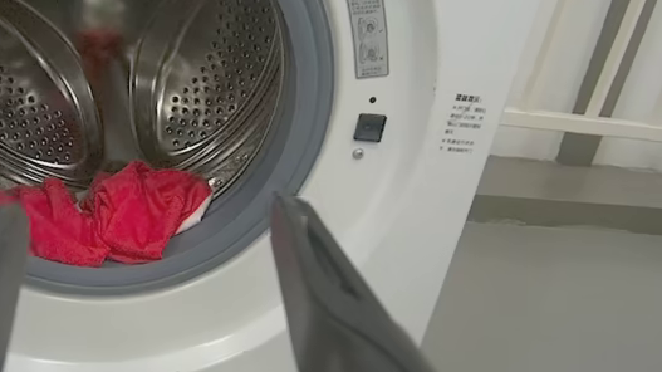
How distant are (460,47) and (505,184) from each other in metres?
1.229

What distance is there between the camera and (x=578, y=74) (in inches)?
70.63

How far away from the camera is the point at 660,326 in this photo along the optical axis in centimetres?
132.8

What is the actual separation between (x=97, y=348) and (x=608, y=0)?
1.623m

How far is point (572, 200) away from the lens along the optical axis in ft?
5.382

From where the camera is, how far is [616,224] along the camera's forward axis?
1697mm

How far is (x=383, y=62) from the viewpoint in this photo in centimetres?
46.9

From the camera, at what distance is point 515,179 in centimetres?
169.7

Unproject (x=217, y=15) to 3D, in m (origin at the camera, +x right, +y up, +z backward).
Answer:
(-0.137, 0.210, -0.746)

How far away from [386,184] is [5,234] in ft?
1.434

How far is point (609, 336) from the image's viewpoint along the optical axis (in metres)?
1.250

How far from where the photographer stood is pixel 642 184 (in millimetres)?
1875

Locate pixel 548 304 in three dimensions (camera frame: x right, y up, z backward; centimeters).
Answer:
(39.4, -22.2, -130.3)

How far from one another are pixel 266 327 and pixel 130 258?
5.07 inches

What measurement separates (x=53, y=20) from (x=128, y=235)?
0.357 metres

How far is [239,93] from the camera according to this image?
2.653 feet

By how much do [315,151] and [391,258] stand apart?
112 millimetres

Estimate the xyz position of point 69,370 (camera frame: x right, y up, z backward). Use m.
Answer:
(-0.214, -0.156, -0.485)
